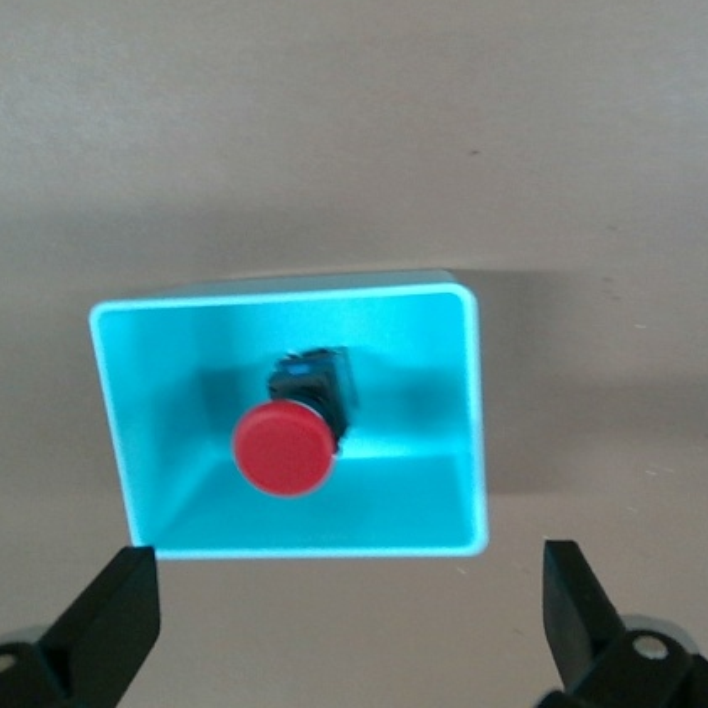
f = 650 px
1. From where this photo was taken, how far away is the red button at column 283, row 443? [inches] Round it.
9
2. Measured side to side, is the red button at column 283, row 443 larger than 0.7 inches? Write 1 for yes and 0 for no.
1
